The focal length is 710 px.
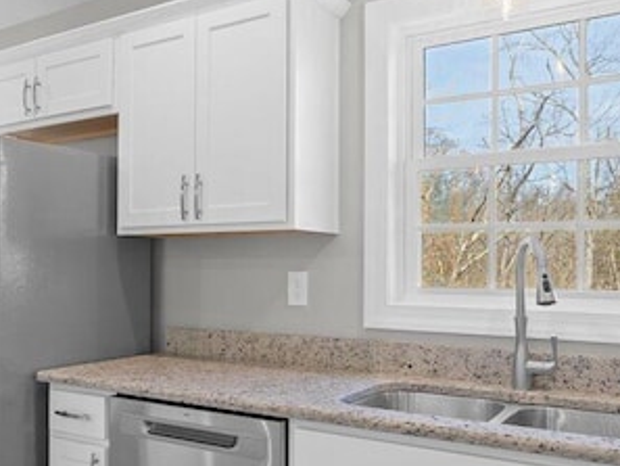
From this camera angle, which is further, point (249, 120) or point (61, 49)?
point (61, 49)

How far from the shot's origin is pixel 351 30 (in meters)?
2.60

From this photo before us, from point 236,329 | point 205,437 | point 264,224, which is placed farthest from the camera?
point 236,329

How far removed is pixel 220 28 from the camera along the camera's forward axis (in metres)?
2.45

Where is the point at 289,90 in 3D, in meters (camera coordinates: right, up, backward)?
(-0.07, 0.45, -2.33)

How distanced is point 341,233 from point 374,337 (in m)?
0.39

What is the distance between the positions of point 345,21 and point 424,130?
1.61ft

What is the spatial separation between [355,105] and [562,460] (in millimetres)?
1460

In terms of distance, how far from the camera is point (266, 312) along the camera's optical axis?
2.72m

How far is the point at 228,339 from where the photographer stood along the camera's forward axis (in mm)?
2763

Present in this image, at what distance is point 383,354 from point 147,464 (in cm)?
88

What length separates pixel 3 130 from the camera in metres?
3.13

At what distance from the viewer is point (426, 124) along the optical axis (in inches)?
99.8

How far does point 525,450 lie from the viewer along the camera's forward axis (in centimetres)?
151

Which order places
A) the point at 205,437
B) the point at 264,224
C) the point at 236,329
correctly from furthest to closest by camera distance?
the point at 236,329
the point at 264,224
the point at 205,437

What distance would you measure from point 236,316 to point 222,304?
0.28 ft

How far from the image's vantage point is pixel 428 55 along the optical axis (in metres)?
2.54

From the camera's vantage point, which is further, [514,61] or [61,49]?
[61,49]

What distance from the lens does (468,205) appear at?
8.05 ft

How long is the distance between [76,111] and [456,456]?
204 centimetres

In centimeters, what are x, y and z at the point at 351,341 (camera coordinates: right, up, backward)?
(14, -39, -250)

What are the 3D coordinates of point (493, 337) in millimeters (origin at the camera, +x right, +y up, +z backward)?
(579, -334, -2270)
